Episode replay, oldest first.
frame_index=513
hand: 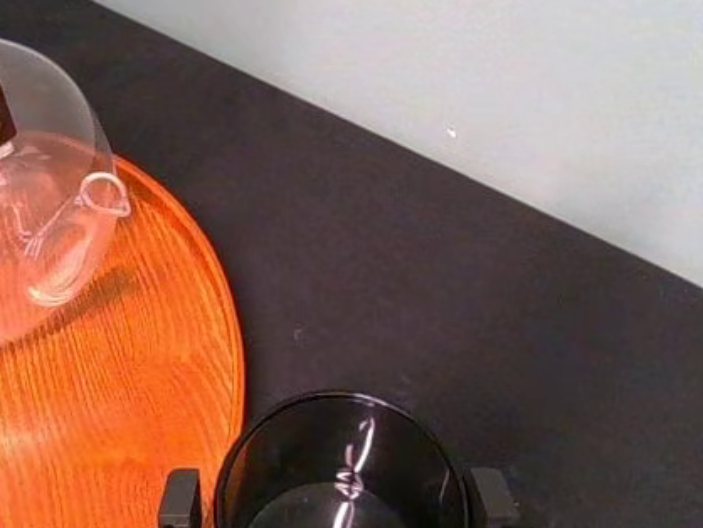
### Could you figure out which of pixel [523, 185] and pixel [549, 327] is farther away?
pixel [523, 185]

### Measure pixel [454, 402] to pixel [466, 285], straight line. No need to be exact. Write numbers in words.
six centimetres

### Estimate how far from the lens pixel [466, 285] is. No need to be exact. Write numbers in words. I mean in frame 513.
thirty centimetres

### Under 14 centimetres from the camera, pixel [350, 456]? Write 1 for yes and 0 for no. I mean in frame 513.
0

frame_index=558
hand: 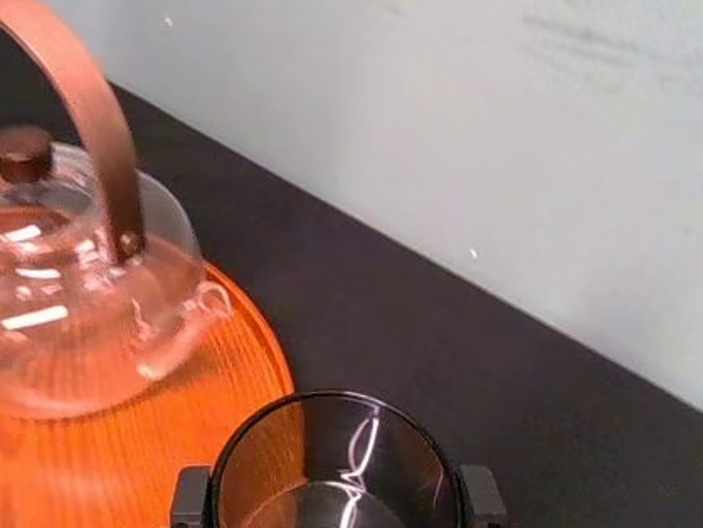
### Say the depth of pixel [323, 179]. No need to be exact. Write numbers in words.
forty-eight centimetres

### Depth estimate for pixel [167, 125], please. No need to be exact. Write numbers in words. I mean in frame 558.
fifty-six centimetres

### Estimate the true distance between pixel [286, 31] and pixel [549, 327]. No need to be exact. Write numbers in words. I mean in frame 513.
twenty-two centimetres

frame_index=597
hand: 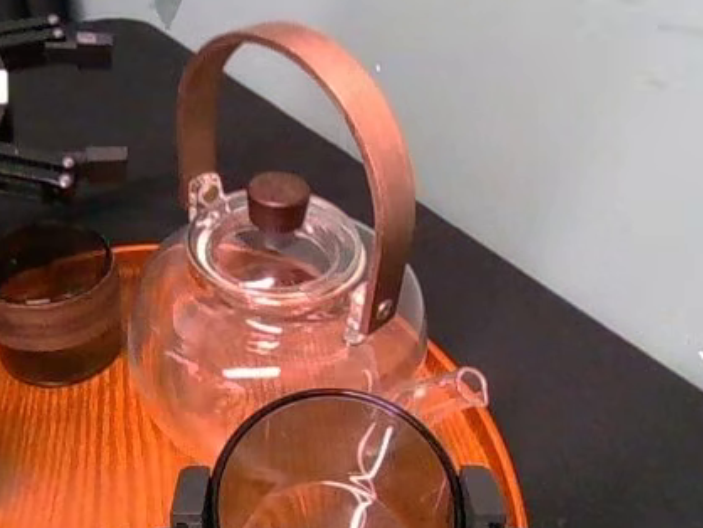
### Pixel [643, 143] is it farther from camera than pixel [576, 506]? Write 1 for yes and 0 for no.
1

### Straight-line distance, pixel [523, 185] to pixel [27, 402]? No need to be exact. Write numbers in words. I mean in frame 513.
twenty-five centimetres

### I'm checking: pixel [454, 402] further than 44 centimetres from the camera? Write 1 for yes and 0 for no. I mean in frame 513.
0

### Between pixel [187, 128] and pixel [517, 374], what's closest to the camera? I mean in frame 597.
pixel [187, 128]

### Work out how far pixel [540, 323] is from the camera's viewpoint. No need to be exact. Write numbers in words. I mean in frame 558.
forty-one centimetres

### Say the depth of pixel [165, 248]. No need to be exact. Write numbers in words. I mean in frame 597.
thirty-one centimetres

